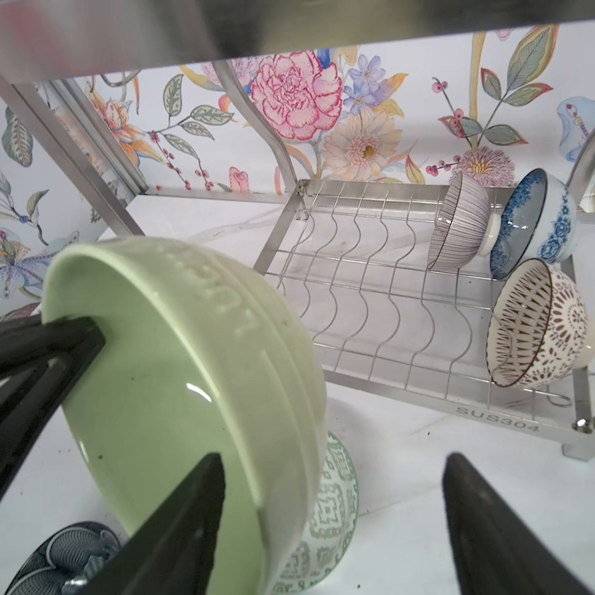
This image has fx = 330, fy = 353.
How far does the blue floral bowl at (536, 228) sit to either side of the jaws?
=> 20.1 cm to the right
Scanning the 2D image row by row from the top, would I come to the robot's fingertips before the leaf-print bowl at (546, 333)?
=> No
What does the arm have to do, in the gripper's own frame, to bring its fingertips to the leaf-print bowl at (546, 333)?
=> 16.6 cm to the right, 5.8 cm down, 14.4 cm forward
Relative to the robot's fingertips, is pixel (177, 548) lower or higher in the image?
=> Lower
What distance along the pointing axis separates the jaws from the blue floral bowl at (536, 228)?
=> Around 24.0 cm
